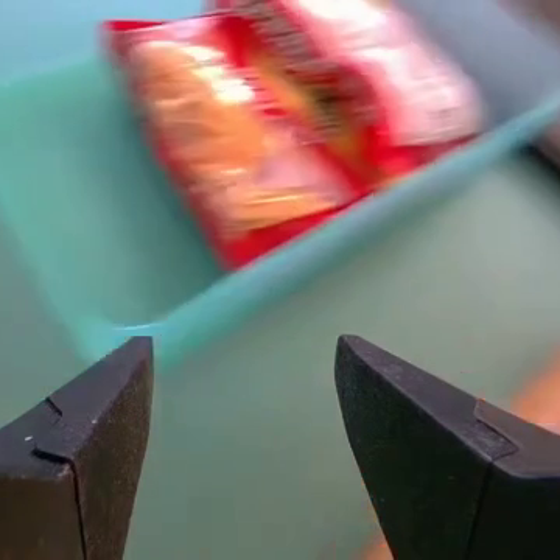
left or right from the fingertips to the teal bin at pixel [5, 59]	left
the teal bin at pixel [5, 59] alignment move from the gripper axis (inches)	left 4.6, up 2.8
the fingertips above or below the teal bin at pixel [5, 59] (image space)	below
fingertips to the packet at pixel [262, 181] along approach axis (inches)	4.2
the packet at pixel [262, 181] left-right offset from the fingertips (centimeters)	right 1.0
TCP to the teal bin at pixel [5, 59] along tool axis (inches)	7.5
